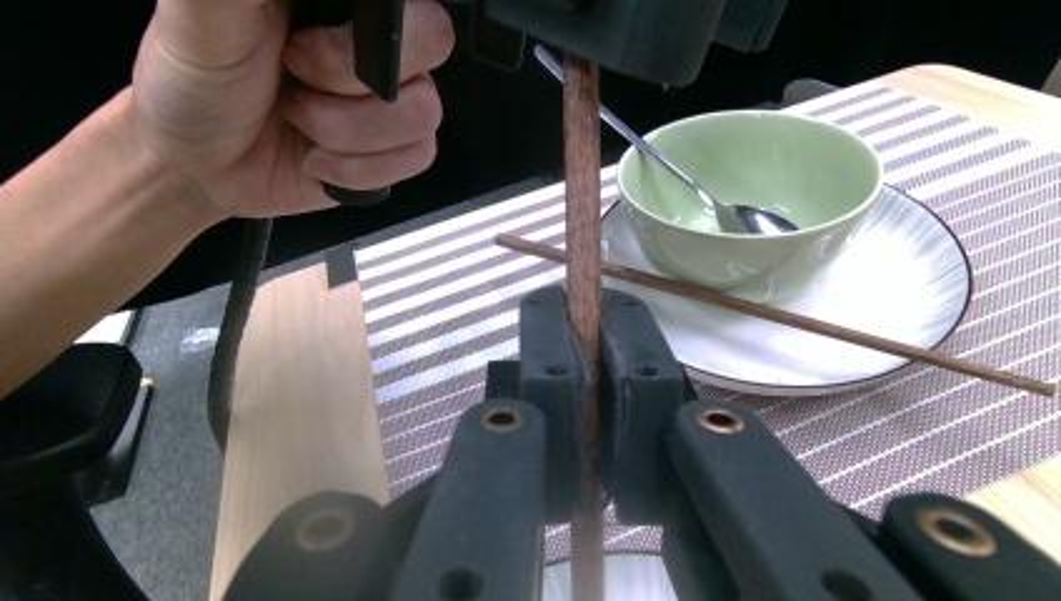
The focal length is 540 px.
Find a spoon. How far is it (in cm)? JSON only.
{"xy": [741, 219], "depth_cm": 29.0}
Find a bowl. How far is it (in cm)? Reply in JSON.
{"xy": [779, 161], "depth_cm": 29.9}
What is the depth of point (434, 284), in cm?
35.8
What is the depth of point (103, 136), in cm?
18.7
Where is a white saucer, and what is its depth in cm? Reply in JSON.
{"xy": [894, 289], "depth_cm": 27.3}
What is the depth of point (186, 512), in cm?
104.1
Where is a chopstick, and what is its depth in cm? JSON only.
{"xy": [514, 244], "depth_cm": 30.7}
